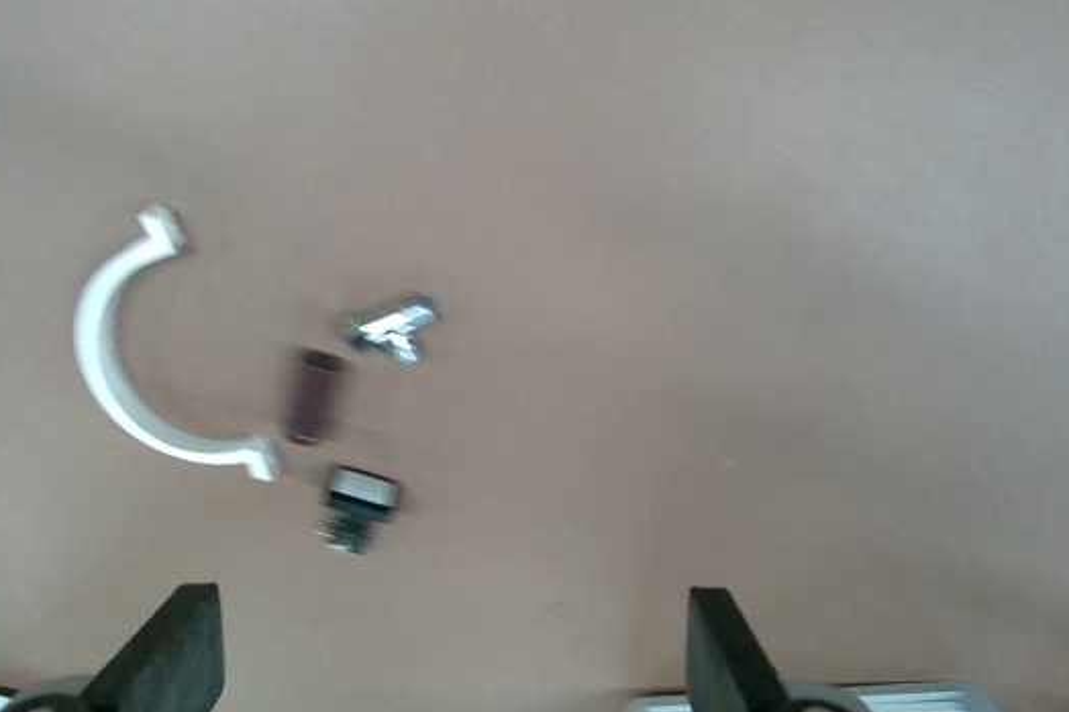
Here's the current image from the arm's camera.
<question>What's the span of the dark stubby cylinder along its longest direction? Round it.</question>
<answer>3 inches end to end.</answer>
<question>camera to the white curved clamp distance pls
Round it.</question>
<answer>21 inches.</answer>
